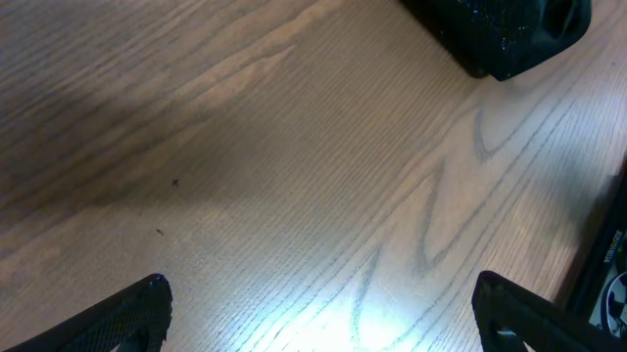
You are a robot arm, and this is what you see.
<question>Depth-wise, the point at x=460, y=268 or the point at x=281, y=297: which comes first?</question>
<answer>the point at x=281, y=297</answer>
<question>Which is more close to camera, the point at x=228, y=29 or the point at x=11, y=176?</question>
<answer>the point at x=11, y=176</answer>
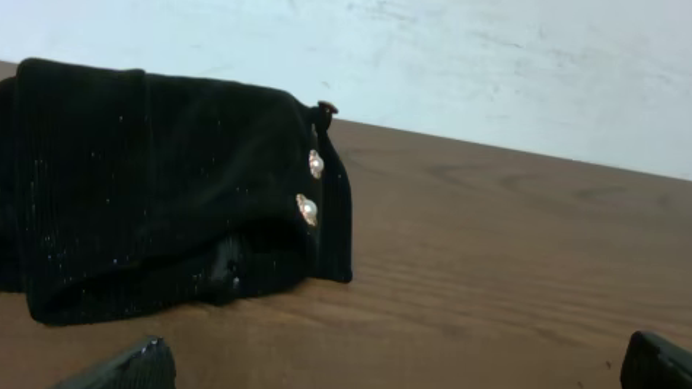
<question>Depth-wise, the point at x=360, y=375 or the point at x=430, y=149: which comes first?</question>
<answer>the point at x=360, y=375</answer>
<question>Which is more close to camera, the point at x=490, y=217 or the point at x=465, y=48?</question>
<answer>the point at x=490, y=217</answer>
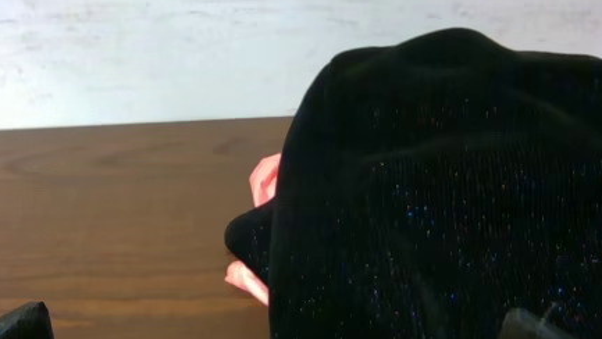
<question>Which is more close to camera, the point at x=100, y=32 or the point at x=238, y=309?</question>
<answer>the point at x=238, y=309</answer>
